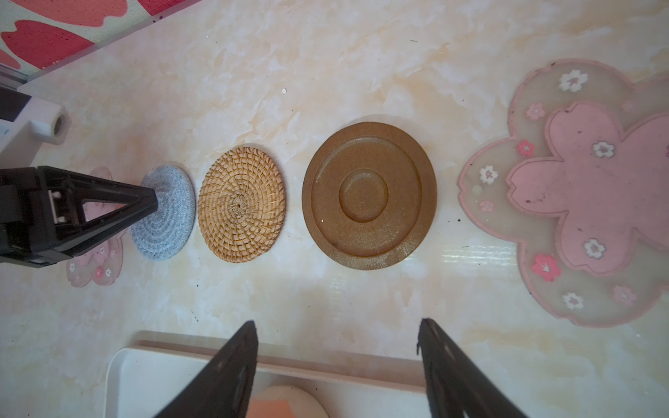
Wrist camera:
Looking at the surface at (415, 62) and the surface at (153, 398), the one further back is the surface at (153, 398).
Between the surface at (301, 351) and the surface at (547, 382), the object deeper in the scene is the surface at (301, 351).
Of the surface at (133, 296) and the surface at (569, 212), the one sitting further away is the surface at (133, 296).
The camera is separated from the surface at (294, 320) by 20.4 cm.
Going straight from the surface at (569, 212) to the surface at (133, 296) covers 42.1 cm.
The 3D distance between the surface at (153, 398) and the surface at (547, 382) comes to 34.8 cm.
